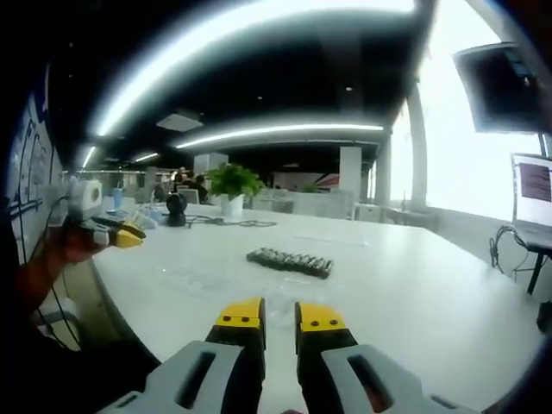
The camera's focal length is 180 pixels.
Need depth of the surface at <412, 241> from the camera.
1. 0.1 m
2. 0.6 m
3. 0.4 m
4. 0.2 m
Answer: 2
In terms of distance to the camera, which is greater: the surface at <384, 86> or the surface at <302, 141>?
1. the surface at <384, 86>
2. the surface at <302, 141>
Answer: 2
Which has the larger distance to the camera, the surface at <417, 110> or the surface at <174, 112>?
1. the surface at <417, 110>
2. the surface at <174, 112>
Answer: 2
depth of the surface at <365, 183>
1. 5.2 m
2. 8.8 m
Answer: 1
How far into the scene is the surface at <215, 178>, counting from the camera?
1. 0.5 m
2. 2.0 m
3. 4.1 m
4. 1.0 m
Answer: 4
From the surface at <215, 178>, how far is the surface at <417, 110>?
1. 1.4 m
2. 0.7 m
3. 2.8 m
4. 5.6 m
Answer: 3
